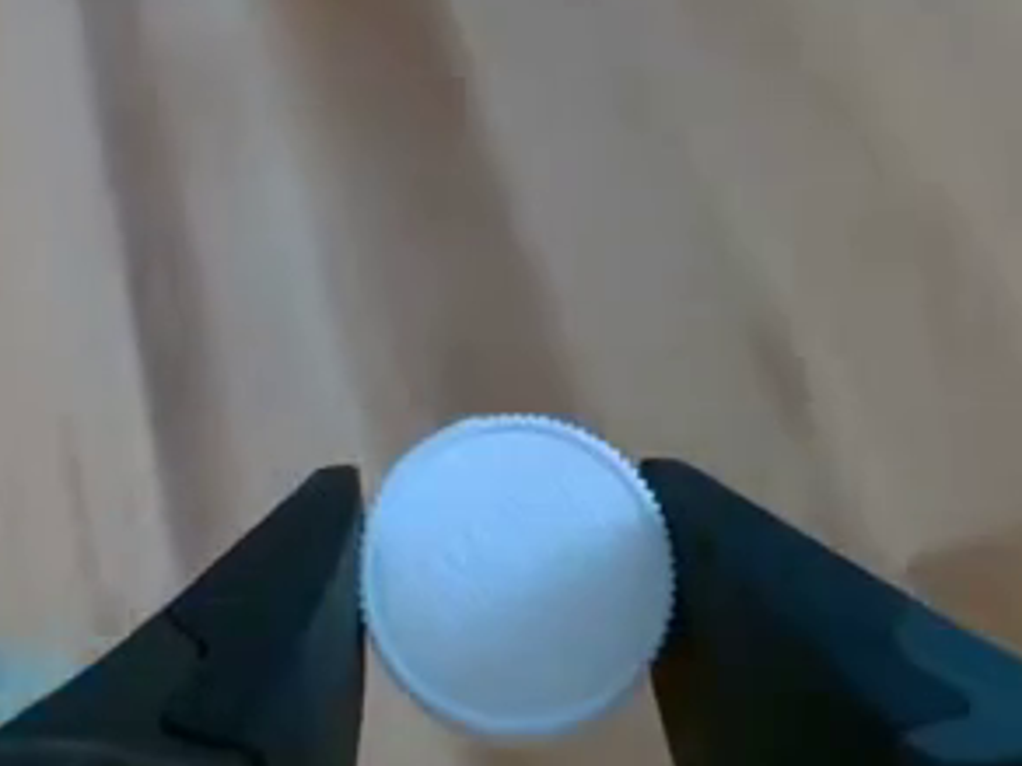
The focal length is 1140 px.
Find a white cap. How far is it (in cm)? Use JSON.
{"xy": [516, 589], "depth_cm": 9.2}
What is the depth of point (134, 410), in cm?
23.8
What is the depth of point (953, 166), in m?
0.247
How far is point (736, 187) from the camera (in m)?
0.249
